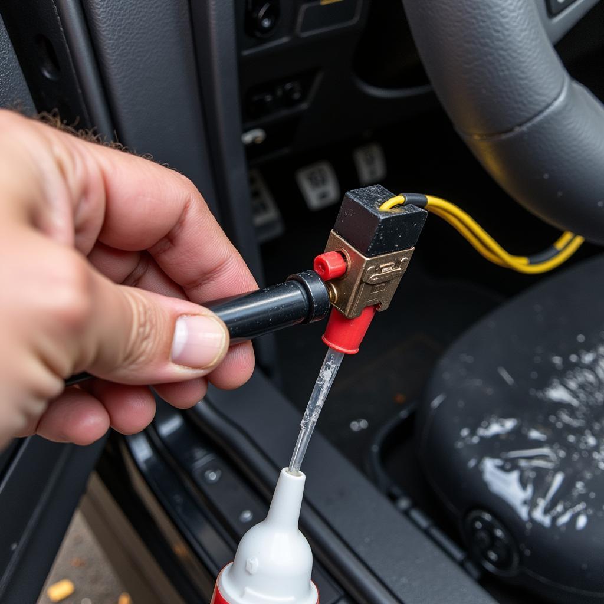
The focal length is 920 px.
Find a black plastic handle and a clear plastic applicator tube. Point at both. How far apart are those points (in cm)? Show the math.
Black plastic handle: pixel (266, 310), depth: about 28.1 cm
Clear plastic applicator tube: pixel (315, 406), depth: about 30.9 cm
Difference across the image: about 3.6 cm
Depth difference = 30.9 - 28.1 = 2.8 cm
Distance = sqrt(difference across the image^2 + depth difference^2) = sqrt(3.6^2 + 2.8^2) = 4.6 cm
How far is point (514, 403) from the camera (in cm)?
43.6
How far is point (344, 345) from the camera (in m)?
0.302
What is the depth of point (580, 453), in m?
0.412
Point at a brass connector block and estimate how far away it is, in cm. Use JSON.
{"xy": [365, 278], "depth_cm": 28.5}
